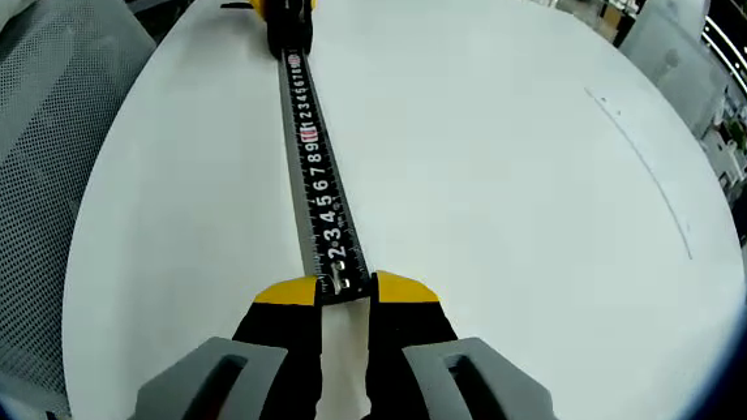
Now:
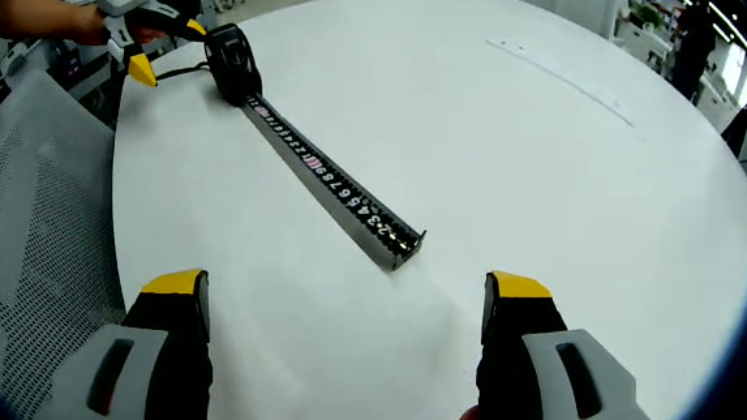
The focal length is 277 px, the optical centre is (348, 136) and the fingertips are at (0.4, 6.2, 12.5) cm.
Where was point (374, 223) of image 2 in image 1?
[330, 239]
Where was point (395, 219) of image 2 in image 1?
[355, 246]
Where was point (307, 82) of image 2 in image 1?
[362, 57]
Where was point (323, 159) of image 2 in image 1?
[322, 134]
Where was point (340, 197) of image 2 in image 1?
[312, 189]
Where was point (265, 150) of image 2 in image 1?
[274, 109]
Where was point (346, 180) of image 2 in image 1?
[330, 170]
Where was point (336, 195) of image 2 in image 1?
[309, 184]
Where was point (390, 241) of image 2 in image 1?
[334, 271]
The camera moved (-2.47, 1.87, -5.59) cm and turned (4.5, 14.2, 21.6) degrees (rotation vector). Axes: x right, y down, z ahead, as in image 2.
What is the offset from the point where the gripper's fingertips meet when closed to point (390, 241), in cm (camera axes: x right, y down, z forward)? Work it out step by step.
Same point in image 1: (334, 271)
Lens distortion: too large to triangulate
Depth ≈ 15.8 cm
Right of the camera ≈ 2.6 cm
Down from the camera ≈ 6.4 cm
From the fingertips = (right, down, depth) - fingertips = (2.6, 6.4, 15.8) - (0.4, 6.2, 12.5) = (2.2, 0.2, 3.3) cm
Between the fingers? no
